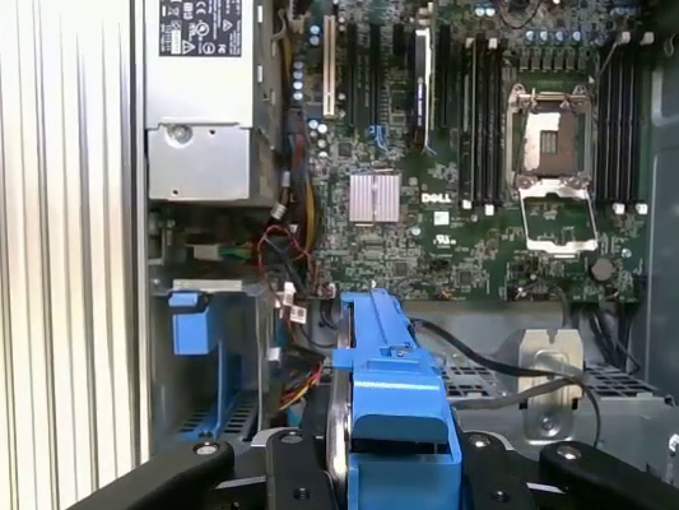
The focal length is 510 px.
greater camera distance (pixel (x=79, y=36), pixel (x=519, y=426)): Pixel (x=79, y=36)
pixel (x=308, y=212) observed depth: 0.391 m
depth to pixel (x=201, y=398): 0.417 m
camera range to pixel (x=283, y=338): 0.400 m
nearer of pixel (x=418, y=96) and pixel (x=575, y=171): Pixel (x=418, y=96)
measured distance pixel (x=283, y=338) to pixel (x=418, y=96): 0.215 m
